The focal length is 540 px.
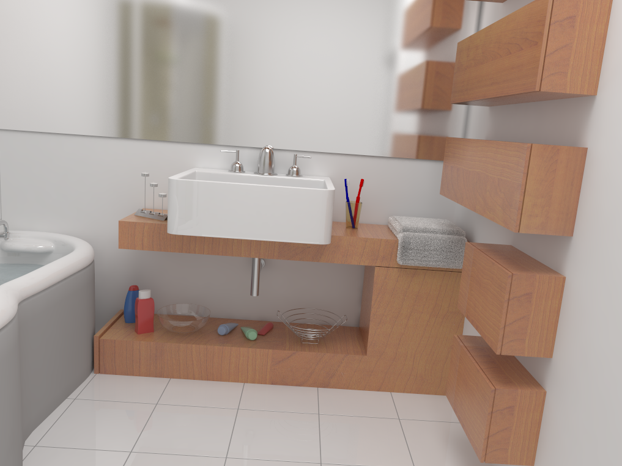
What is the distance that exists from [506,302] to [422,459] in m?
0.78

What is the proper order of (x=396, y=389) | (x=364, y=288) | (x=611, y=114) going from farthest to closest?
(x=364, y=288) > (x=396, y=389) > (x=611, y=114)

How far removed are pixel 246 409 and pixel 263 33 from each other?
1666mm

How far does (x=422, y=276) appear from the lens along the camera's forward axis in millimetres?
2363

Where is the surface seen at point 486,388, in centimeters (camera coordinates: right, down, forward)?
(53, 47, 163)

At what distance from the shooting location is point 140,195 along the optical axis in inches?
104

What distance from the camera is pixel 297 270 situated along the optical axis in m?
2.72

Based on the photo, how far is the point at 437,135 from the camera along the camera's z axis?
2.59 m

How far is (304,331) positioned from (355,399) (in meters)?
0.37

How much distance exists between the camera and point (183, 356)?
2426 millimetres

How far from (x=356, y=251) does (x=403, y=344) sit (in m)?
0.48

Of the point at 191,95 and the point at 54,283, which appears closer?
the point at 54,283

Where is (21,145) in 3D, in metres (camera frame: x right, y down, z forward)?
(-1.39, -0.42, 2.59)

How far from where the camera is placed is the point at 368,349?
7.96ft

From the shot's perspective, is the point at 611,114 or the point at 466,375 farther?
the point at 466,375

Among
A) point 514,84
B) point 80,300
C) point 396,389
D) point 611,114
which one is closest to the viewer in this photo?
point 611,114

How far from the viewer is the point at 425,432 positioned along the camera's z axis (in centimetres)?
215

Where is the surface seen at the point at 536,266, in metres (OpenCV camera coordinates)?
(0.68, 0.10, 1.63)

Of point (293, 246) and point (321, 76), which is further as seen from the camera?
point (321, 76)

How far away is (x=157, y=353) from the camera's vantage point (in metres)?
2.42

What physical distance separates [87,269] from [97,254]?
408 millimetres

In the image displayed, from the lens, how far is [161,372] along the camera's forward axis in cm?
244

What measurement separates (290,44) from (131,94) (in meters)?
0.78
